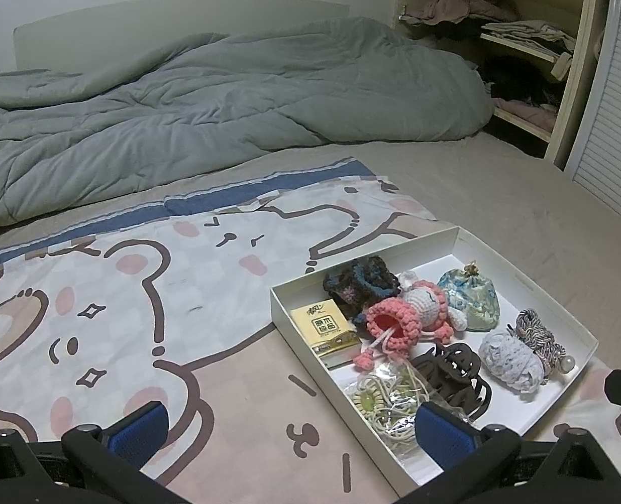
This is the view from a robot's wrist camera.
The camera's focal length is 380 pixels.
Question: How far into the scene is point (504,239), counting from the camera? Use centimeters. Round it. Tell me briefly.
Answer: The estimated depth of point (504,239) from the camera is 65 cm.

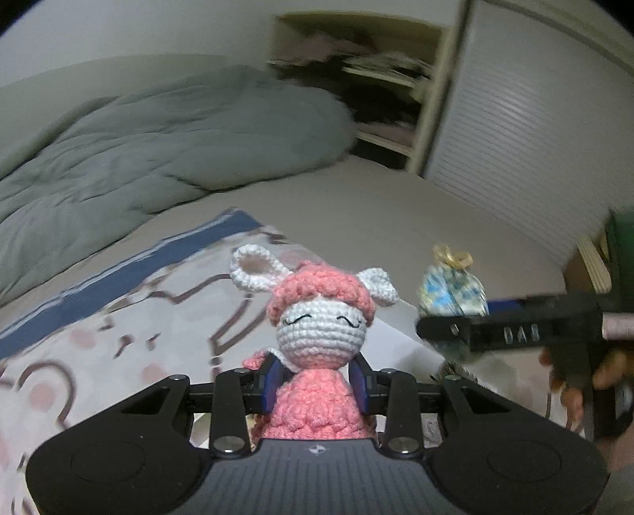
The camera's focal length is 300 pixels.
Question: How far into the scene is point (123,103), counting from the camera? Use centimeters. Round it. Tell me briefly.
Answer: The estimated depth of point (123,103) from the camera is 60 cm.

